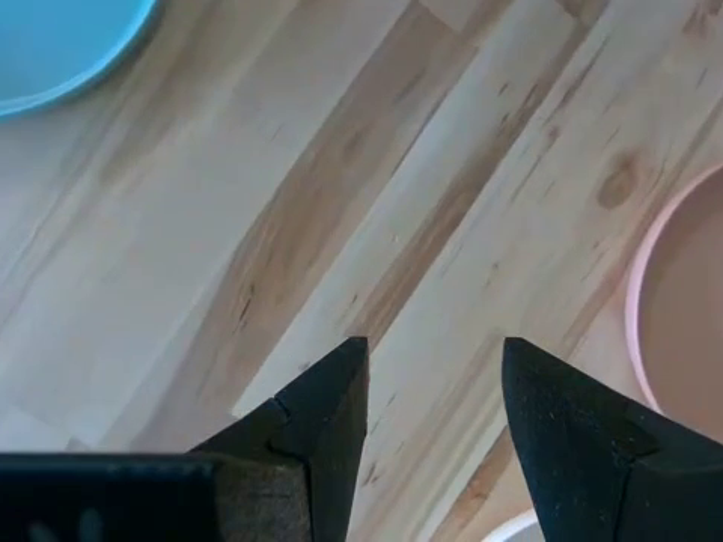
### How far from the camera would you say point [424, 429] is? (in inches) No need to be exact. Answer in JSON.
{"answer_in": 10}

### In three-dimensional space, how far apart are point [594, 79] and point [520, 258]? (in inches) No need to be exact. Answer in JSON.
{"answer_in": 4}

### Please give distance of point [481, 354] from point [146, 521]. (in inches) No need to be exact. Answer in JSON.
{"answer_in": 10}

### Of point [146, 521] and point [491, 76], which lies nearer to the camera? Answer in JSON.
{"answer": "point [146, 521]"}

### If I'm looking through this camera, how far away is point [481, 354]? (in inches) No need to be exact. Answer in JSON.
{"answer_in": 10}

